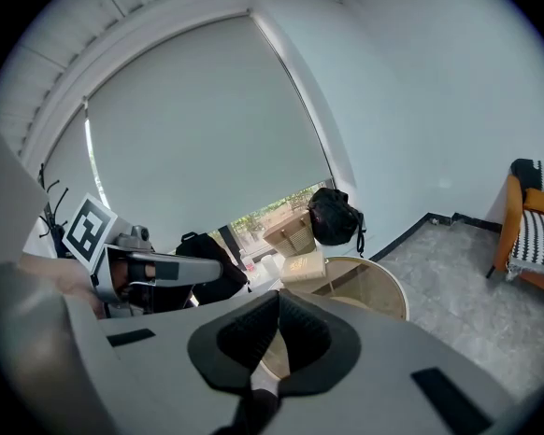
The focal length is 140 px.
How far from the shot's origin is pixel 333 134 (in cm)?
83.0

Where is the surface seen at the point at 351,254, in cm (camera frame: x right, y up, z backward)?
(59.0, -27.5, -94.5)

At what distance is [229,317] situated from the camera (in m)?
0.066

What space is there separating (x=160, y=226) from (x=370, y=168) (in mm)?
1602

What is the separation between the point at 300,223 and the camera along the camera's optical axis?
0.923 metres

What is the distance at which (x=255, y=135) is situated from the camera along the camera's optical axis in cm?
91.5

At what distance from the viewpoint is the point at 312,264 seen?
676 mm

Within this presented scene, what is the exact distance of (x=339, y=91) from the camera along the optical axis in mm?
704

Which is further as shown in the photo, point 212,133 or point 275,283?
point 212,133

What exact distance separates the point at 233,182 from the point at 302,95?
2.838 ft

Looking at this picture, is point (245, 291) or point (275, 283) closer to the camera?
point (275, 283)

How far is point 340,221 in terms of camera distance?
76.6cm

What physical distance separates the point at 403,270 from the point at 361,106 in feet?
4.206

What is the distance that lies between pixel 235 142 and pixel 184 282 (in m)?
0.979

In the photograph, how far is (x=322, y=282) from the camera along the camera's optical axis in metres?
0.641

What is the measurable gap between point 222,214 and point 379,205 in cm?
117.4

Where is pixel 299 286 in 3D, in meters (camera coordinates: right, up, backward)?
(0.138, -0.350, -0.672)

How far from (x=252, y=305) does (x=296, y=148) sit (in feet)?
3.501

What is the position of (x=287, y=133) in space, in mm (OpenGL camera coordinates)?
(108, 608, -940)

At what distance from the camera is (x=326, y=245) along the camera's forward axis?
37.33 inches

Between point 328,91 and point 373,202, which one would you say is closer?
point 328,91
